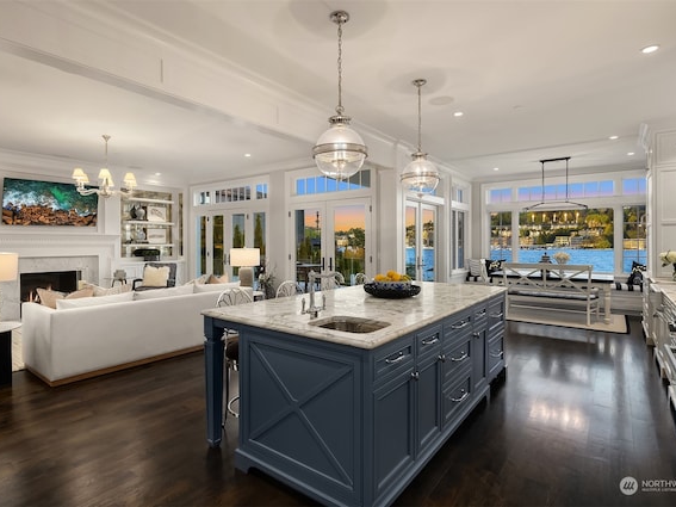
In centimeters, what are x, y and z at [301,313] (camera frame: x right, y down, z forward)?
(-23, 36, 240)

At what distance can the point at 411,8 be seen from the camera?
2.66 m

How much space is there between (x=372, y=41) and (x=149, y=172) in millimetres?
6972

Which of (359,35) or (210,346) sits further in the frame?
(359,35)

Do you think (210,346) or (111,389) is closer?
(210,346)

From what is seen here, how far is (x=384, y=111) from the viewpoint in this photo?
4655 mm

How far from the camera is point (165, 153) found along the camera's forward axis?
6.74 meters

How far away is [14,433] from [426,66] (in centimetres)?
426

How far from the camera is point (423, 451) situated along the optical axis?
224 centimetres

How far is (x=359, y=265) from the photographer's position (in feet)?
22.9

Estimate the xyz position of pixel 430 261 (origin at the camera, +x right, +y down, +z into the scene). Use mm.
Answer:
(1832, 166, 7835)

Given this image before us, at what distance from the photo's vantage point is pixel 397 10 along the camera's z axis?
2673 millimetres

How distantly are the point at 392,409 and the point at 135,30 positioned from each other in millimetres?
3025

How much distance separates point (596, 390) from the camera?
11.5 ft

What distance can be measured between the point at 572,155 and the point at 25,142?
907cm

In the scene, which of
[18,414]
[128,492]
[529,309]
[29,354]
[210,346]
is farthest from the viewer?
[529,309]

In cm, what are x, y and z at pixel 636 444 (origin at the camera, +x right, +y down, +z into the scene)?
(192, 123, 260)

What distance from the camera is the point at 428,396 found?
229 cm

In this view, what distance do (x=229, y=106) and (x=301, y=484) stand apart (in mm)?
3016

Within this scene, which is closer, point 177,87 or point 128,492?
point 128,492

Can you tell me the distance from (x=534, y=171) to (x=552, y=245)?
65.7 inches

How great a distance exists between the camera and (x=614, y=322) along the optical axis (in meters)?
6.23

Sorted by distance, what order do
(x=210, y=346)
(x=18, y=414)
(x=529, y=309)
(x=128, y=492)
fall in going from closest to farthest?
(x=128, y=492), (x=210, y=346), (x=18, y=414), (x=529, y=309)
